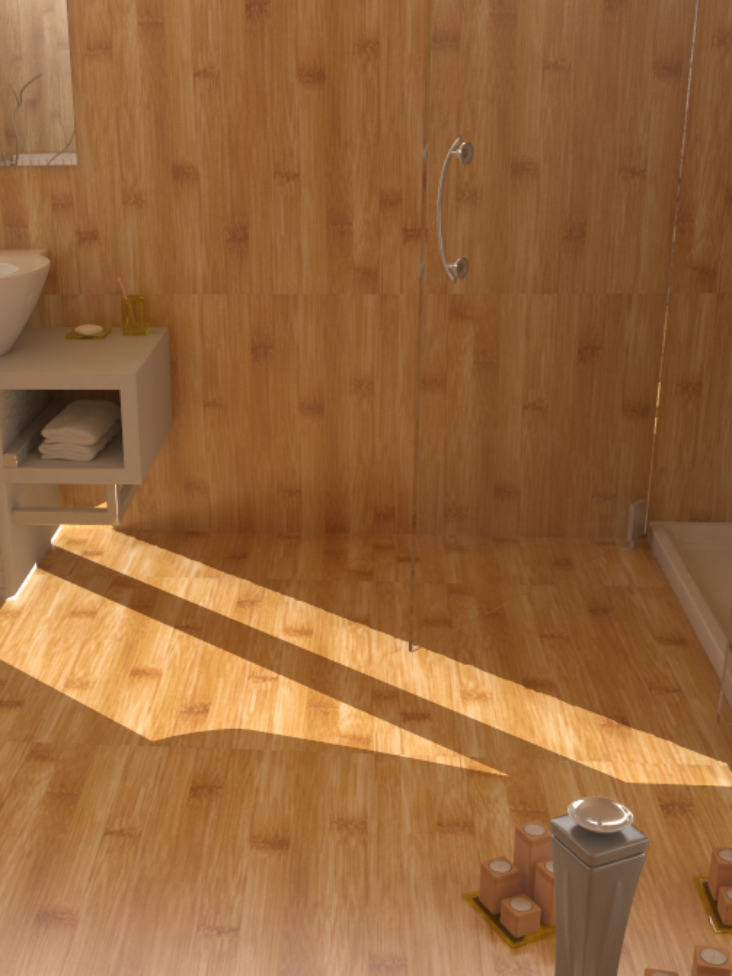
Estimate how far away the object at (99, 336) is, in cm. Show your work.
Edges: (65, 335), (110, 332)
True span ≈ 11.8 cm
Span in pixels = √((110 − 65)² + (335 − 332)²) = 45 px
Focal length ≈ 1290 px
Depth = focal length × true span / span in pixels = 1290 × 11.8 / 45 = 338.3 cm
